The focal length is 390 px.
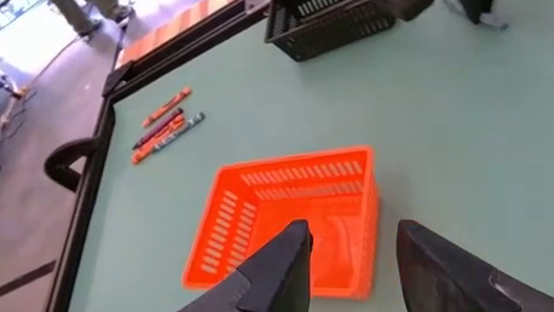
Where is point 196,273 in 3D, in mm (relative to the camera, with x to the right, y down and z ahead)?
(-66, 98, 328)

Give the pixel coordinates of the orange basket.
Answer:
[289,215]

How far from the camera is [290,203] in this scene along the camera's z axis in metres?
0.370

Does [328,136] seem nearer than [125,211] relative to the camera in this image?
Yes

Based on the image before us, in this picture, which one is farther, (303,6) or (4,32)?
(4,32)

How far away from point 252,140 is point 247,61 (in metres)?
0.159

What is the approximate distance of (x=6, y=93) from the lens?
3738mm

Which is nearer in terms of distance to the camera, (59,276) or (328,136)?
(328,136)

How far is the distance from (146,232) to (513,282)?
1.507ft

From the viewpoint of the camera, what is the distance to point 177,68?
0.687m

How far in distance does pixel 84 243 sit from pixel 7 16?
391.0 cm

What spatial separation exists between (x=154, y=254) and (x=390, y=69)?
326 mm

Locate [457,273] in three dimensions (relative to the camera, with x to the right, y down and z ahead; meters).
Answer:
(0.034, 0.022, 0.069)

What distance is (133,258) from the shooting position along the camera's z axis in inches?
18.24

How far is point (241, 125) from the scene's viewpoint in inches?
19.37

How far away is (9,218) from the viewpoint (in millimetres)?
2703

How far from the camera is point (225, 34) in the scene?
640 mm

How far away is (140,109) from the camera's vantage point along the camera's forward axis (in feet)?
2.202
